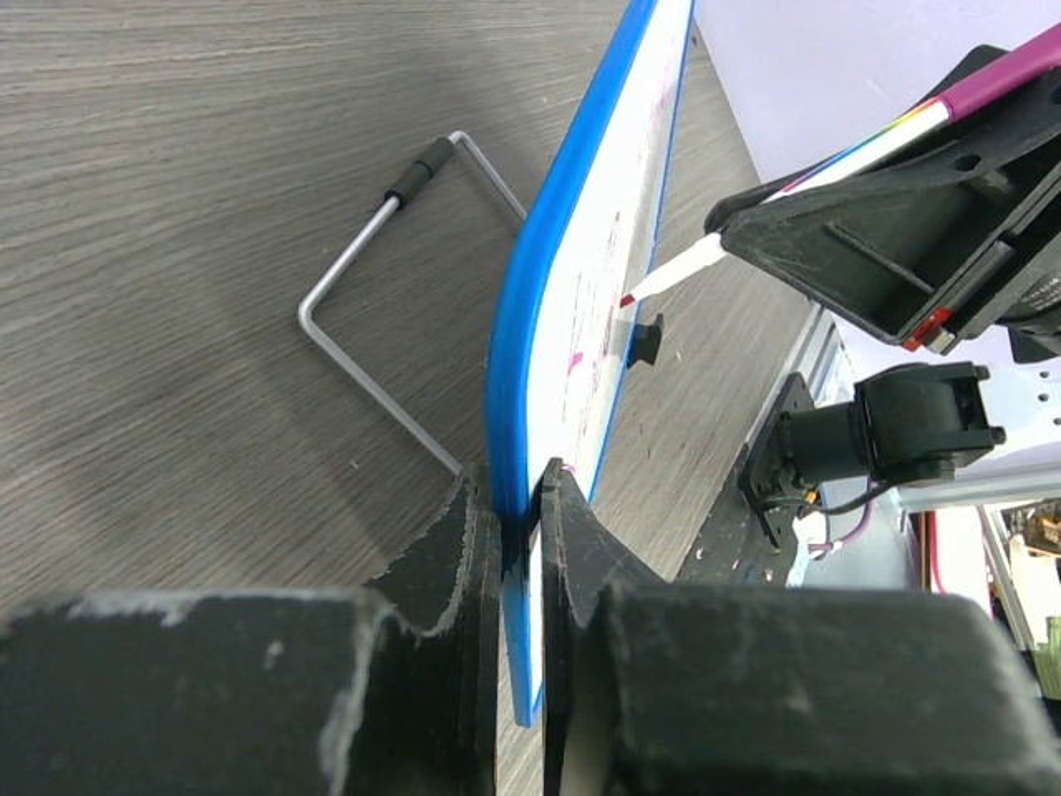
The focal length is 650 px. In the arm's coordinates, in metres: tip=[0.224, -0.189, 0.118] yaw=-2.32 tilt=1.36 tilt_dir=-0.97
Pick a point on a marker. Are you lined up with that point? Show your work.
Marker: pixel (945, 111)
Spot straight below the gripper: (285, 541)
Error right in the picture ≈ 0.120 m
Error up in the picture ≈ 0.138 m
Picture right, in the arm's axes = (cos(yaw), sin(yaw)) = (cos(-2.32), sin(-2.32)) = (-0.681, -0.732)
Picture up, in the arm's axes = (-sin(yaw), cos(yaw)) = (0.732, -0.681)
Move = error right × picture right + error up × picture up = 0.120 × (-0.681, -0.732) + 0.138 × (0.732, -0.681) = (0.019, -0.182) m
Target = tip + move = (0.224, -0.189) + (0.019, -0.182) = (0.243, -0.371) m
Distance to move = √(0.019² + (-0.182)²) = 0.183 m
Lined up (within 0.02 m)? 0.183 ≥ 0.02, so no
